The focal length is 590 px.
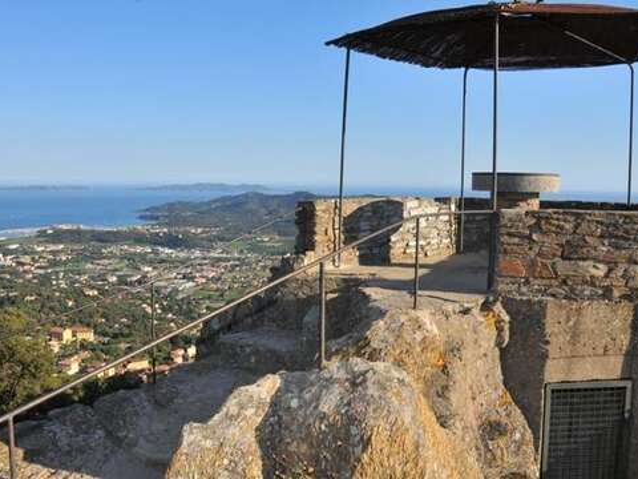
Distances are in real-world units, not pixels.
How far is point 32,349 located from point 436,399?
43.9ft

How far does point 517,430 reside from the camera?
229 inches

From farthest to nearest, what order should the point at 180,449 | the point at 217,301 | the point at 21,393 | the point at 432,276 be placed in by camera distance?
1. the point at 217,301
2. the point at 21,393
3. the point at 432,276
4. the point at 180,449

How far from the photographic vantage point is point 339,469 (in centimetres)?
396

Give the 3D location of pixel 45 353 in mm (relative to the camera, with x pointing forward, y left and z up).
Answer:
(15881, 7330, -3052)

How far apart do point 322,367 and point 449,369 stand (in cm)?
129

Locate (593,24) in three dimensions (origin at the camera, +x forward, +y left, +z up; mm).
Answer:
(7203, -3327, 2601)

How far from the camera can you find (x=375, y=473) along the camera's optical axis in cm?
394

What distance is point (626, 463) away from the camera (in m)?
6.30

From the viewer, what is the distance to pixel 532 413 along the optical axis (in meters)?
6.05

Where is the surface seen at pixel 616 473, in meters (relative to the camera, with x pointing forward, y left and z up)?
(6.31, -3.16, -2.48)

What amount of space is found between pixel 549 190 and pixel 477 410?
4.95 metres

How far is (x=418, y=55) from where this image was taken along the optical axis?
9.52 metres

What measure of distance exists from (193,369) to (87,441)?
198 cm

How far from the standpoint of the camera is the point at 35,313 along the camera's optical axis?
26.8 metres

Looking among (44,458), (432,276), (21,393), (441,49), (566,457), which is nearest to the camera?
(44,458)

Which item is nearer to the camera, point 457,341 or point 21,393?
point 457,341

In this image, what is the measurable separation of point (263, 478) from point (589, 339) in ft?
12.4

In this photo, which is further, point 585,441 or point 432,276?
point 432,276

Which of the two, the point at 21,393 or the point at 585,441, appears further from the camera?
the point at 21,393

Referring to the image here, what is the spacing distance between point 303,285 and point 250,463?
3695mm

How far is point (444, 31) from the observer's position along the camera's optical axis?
8086 millimetres

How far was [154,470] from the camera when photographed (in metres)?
4.69
